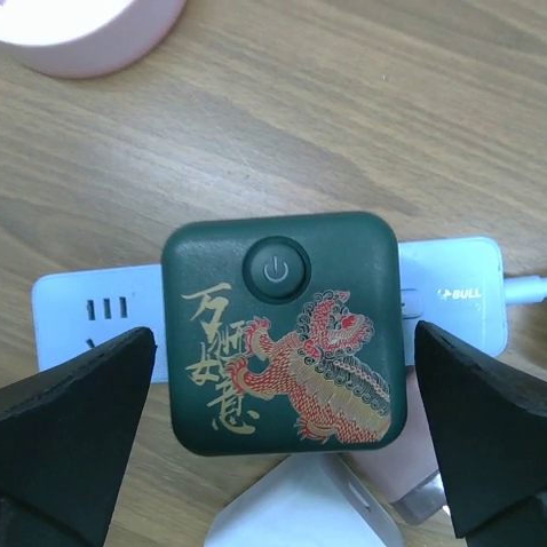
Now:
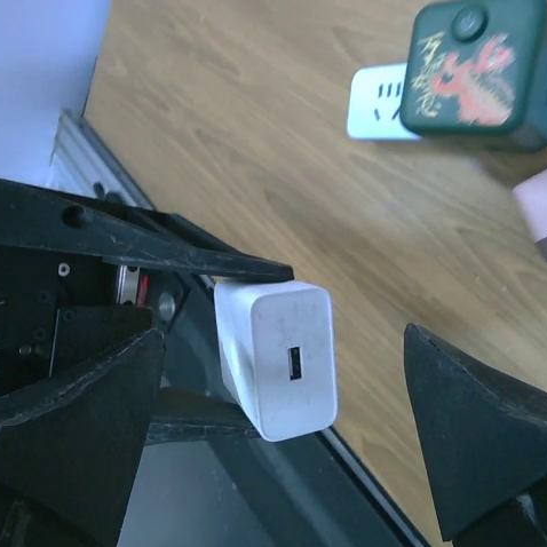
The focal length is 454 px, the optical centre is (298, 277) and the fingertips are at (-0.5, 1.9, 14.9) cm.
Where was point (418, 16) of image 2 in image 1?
[167, 246]
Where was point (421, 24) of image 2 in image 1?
[179, 263]
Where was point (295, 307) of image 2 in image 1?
out of view
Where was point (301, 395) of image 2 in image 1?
out of view
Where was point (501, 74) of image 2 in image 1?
[358, 359]
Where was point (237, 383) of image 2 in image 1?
out of view
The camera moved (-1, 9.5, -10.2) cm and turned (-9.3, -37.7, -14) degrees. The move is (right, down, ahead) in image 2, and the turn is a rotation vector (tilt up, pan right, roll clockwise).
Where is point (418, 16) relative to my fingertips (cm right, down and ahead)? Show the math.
In image 1: (167, 246)
Lens distortion: small
With the camera's turn undone = (167, 246) rotated by (9.3, 37.7, 14) degrees = (499, 172)
Disparity in y = 172 - 16 = 156 px
Pixels from centre = 172 - 277 = -105 px
Depth = (focal length · move down - pixels from centre · move ahead) / disparity = (454 · 9.5 - (-105) · (-10.2)) / 156 = (4313 - 1071) / 156 = 3242 / 156 = 20.8 cm
Right of the camera ≈ 5.6 cm
Down from the camera ≈ -12.1 cm
Offset = (right, down, depth) - fingertips = (5.6, -12.1, 20.8) - (-0.5, 1.9, 14.9) = (6.1, -14.0, 5.9) cm
Between the fingers? no
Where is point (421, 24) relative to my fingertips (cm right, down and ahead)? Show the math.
In image 1: (179, 263)
Lens distortion: small
With the camera's turn undone = (179, 263) rotated by (9.3, 37.7, 14) degrees = (507, 192)
Disparity in y = 192 - 24 = 168 px
Pixels from centre = 192 - 277 = -85 px
Depth = (focal length · move down - pixels from centre · move ahead) / disparity = (454 · 9.5 - (-85) · (-10.2)) / 168 = (4313 - 867) / 168 = 3446 / 168 = 20.5 cm
Right of the camera ≈ 5.6 cm
Down from the camera ≈ -11.6 cm
Offset = (right, down, depth) - fingertips = (5.6, -11.6, 20.5) - (-0.5, 1.9, 14.9) = (6.1, -13.5, 5.6) cm
Between the fingers? no
